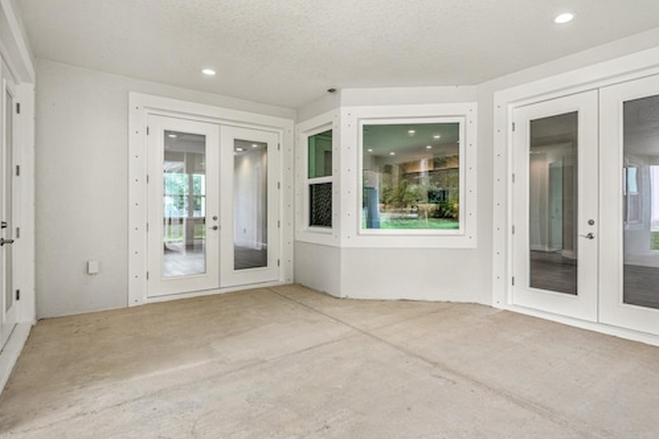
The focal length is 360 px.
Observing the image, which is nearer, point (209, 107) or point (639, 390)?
point (639, 390)

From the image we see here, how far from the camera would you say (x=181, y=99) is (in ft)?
16.0

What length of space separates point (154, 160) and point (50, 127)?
101 centimetres

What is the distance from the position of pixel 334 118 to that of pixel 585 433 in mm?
4173

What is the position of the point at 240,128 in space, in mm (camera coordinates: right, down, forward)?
(-1266, -1321, 5373)

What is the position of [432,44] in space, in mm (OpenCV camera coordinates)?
(992, -1674, 3331)

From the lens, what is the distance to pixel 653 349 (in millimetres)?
2804

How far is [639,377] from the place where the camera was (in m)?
2.36

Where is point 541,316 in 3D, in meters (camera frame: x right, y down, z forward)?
(2.32, 1.06, 3.70)

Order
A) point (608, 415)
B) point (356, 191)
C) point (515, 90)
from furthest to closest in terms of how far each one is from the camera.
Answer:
1. point (356, 191)
2. point (515, 90)
3. point (608, 415)

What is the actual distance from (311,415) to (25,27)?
3986 mm

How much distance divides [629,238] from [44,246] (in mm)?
5903

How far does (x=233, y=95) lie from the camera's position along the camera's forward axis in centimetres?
517

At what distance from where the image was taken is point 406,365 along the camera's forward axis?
269cm

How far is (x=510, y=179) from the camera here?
3.95 m

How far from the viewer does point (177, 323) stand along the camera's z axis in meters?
3.94

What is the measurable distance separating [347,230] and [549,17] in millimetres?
3093

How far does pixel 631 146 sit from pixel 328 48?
3.00 metres

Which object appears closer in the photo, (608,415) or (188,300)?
(608,415)

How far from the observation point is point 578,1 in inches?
100

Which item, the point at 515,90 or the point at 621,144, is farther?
the point at 515,90

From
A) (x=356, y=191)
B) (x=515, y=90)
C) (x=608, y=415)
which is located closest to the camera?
(x=608, y=415)

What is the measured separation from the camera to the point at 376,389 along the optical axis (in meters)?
2.36
